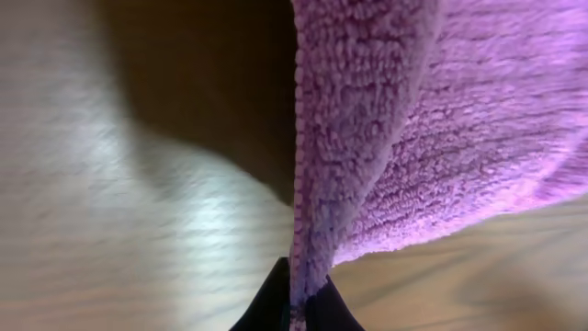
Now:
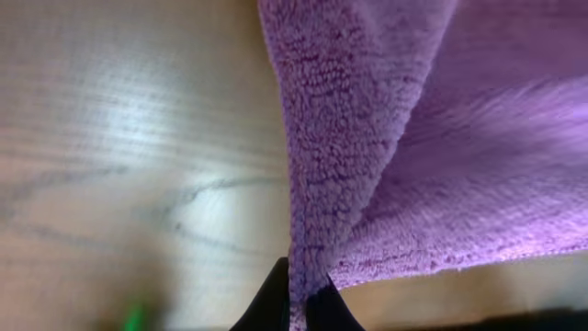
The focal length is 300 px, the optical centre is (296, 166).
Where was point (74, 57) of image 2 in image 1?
out of view
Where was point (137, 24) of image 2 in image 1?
out of view
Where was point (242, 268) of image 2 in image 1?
out of view
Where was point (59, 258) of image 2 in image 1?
out of view
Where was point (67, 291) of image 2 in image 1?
out of view
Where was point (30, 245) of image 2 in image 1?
out of view
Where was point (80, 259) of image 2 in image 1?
out of view
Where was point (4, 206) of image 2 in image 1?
out of view
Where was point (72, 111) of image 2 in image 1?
out of view
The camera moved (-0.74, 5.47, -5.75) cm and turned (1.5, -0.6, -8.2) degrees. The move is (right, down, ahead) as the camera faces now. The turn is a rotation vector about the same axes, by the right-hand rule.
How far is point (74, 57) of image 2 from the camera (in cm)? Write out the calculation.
Same point in image 1: out of view, so can't triangulate
Estimated depth: about 13.9 cm
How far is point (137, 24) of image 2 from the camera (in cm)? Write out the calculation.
Same point in image 1: out of view, so can't triangulate
Estimated depth: about 13.7 cm
